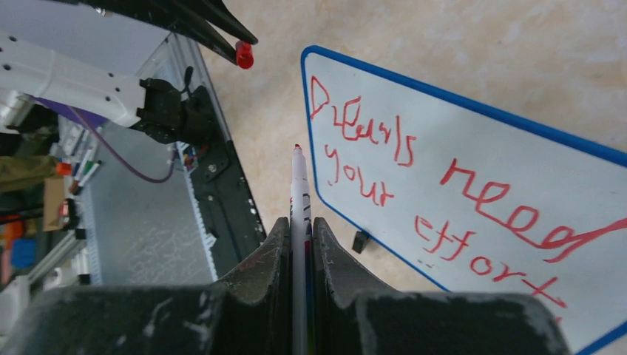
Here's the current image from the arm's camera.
Quick sanity check: the point at x=204, y=282 more than 30 cm out from the camera?

Yes

Estimate the camera's range to the point at x=497, y=112. [centimeters] Leave out the unit.

19

what is distance of the point at x=599, y=322 to the camera
[centimeters] Leave out the unit.

21

If you measured straight from the point at x=497, y=112 to the point at x=200, y=186 with a ruler, what would you get (centimeters)? Leave out the unit.

52

Please verify whether the lens is less than 100 cm from the point at x=200, y=186.

Yes

Find the distance between the point at x=379, y=85 and the camera. [centimeters] Leave out the unit.

25

Please identify which of the point at x=423, y=269 and the point at x=137, y=217 is nearest the camera.

point at x=423, y=269

